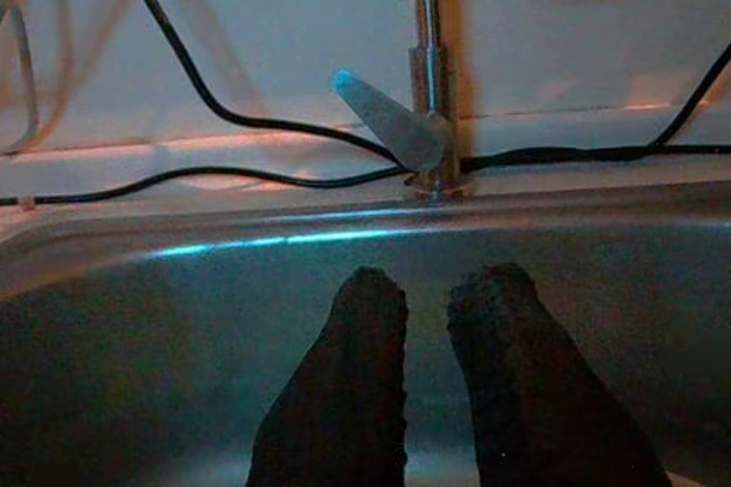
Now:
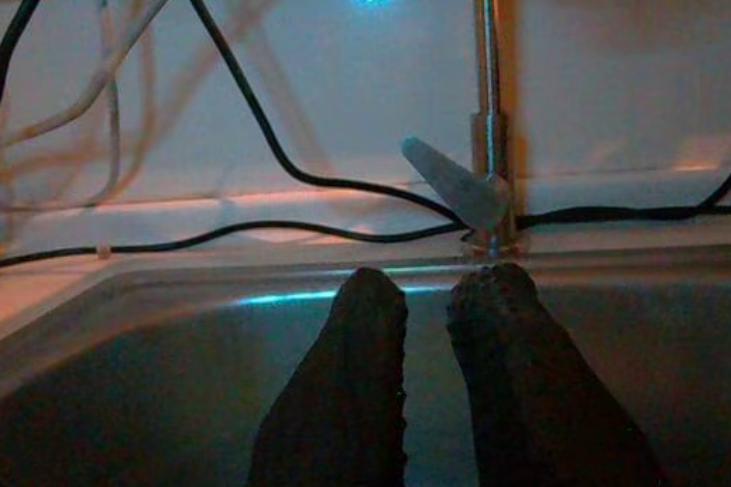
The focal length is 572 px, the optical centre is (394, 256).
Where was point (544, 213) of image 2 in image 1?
[489, 155]
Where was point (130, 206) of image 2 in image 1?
[54, 155]
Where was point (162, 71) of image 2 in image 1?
[78, 3]
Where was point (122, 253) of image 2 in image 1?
[47, 204]
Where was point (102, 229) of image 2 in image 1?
[25, 179]
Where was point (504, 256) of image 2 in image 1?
[448, 199]
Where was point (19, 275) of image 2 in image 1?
out of view
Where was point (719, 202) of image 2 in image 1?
[669, 142]
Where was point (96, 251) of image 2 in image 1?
[18, 203]
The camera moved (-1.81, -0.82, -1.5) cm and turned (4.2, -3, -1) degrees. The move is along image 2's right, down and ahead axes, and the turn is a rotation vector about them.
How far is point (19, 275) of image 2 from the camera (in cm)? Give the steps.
Same point in image 1: out of view, so can't triangulate
Estimated depth ~ 40.8 cm
